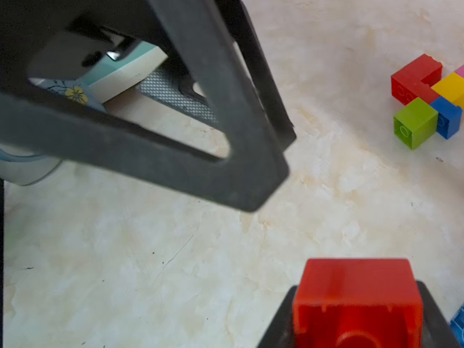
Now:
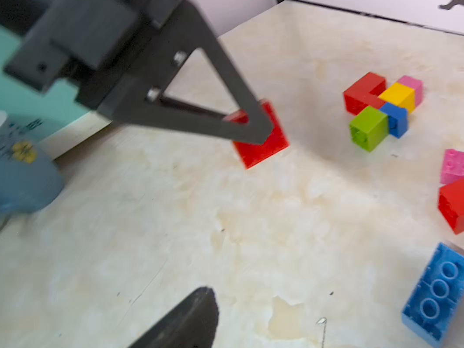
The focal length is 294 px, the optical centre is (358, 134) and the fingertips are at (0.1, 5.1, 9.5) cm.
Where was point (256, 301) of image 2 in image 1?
[278, 293]
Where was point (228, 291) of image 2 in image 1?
[251, 275]
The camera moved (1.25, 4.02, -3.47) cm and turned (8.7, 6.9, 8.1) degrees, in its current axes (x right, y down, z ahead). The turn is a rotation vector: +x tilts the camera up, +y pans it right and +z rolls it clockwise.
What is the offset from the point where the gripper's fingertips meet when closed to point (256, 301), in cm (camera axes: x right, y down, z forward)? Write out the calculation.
Same point in image 1: (278, 293)
Lens distortion: small
Without the rotation = (278, 293) rotated by (-8.7, -6.9, -8.1) degrees = (258, 379)
Shift in y = 379 - 301 = 78 px
Pixels from centre = 379 - 134 = 245 px
Depth = (focal length * move down - pixels from centre * move ahead) / shift = (294 * 4.02 - 245 * (-3.47)) / 78 = (1181.88 - (-850.15)) / 78 = 2032.03 / 78 = 26.1 cm
Right of the camera: about -9.0 cm
Down from the camera: about 13.9 cm
From the fingertips = (right, down, depth) - fingertips = (-9.0, 13.9, 26.1) - (0.1, 5.1, 9.5) = (-9.1, 8.8, 16.6) cm
Would the fingertips close on that exact spot? no
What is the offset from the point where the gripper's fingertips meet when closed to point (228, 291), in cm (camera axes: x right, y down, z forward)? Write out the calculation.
Same point in image 1: (251, 275)
Lens distortion: small
Without the rotation = (251, 275) rotated by (-8.7, -6.9, -8.1) degrees = (224, 363)
Shift in y = 363 - 291 = 72 px
Pixels from centre = 363 - 134 = 229 px
Depth = (focal length * move down - pixels from centre * move ahead) / shift = (294 * 4.02 - 229 * (-3.47)) / 72 = (1181.88 - (-794.63)) / 72 = 1976.51 / 72 = 27.5 cm
Right of the camera: about -12.2 cm
Down from the camera: about 13.7 cm
From the fingertips = (right, down, depth) - fingertips = (-12.2, 13.7, 27.5) - (0.1, 5.1, 9.5) = (-12.3, 8.6, 18.0) cm
Would the fingertips close on that exact spot? no
